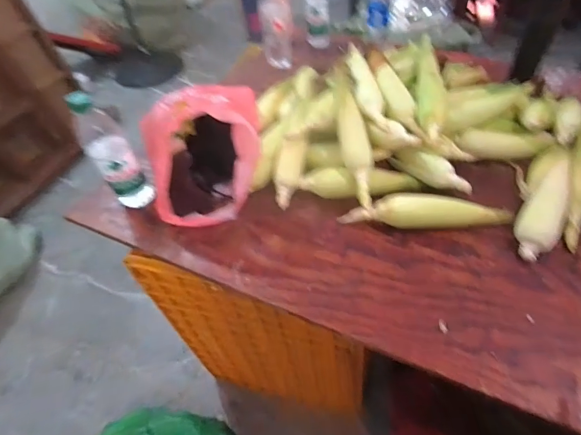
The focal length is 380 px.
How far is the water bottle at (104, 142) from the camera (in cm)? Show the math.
Opposite edges: (76, 91), (141, 208)
Real size ≈ 23.4 cm
Size in the image = √((141 - 76)² + (208 - 91)²) = 134 px
Distance from the camera = focal length × real size / size in the image = 380 × 23.4 / 134 = 66.4 cm
